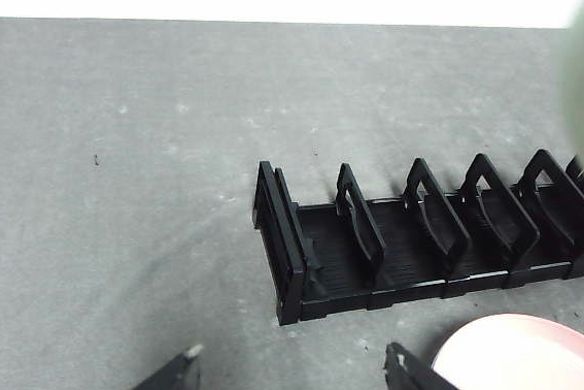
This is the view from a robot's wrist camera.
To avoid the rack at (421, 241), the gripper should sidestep left.
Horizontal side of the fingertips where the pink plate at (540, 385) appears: right
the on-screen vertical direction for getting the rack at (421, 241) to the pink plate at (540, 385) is down
